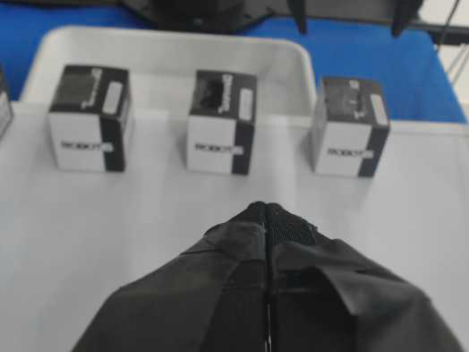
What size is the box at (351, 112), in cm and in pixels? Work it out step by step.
Actual size ≈ 7.9 cm
Endpoints: (347, 175), (354, 77)
Apparent size = sqrt((354 - 347)^2 + (175 - 77)^2) = 98 px
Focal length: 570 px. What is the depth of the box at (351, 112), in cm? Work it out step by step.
Depth = focal length * actual size / apparent size = 570 * 7.9 / 98 = 45.9 cm
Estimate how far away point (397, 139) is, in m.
0.497
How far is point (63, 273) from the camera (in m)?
0.367
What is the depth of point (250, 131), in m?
0.405
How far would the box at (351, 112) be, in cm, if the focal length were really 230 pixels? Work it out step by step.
Depth = focal length * actual size / apparent size = 230 * 7.9 / 98 = 18.5 cm
